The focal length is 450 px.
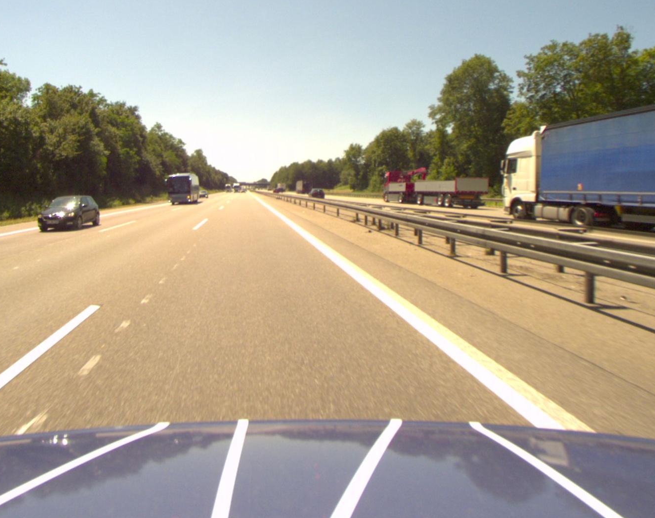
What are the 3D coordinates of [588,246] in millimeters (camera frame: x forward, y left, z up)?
(7779, -3800, 268)

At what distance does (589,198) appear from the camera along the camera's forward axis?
1795cm

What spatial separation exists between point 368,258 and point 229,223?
1153 cm

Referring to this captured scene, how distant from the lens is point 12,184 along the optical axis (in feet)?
96.9

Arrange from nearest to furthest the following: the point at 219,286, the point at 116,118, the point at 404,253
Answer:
1. the point at 219,286
2. the point at 404,253
3. the point at 116,118

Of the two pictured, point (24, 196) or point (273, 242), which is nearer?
point (273, 242)

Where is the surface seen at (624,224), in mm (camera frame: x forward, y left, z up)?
(16654, -9234, 1286)

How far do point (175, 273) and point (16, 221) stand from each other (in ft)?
73.5

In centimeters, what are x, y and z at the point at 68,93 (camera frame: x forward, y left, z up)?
(4995, 3300, 2069)

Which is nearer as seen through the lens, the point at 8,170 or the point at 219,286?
the point at 219,286

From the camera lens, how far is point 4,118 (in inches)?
1057

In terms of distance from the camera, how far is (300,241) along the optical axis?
13.7 metres

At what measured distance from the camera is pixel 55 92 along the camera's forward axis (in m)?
40.1

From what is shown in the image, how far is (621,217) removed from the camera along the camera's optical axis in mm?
16782

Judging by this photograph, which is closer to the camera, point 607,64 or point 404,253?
point 404,253

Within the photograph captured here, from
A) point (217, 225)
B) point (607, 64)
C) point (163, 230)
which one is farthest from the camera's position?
point (607, 64)

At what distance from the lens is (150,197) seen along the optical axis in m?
66.4

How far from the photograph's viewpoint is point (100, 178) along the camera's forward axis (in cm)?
4991

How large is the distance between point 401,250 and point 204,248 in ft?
17.0

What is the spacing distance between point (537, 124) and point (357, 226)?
61.6m

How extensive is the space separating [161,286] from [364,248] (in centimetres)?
608

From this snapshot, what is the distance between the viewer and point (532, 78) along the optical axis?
6876cm

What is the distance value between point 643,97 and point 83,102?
229ft
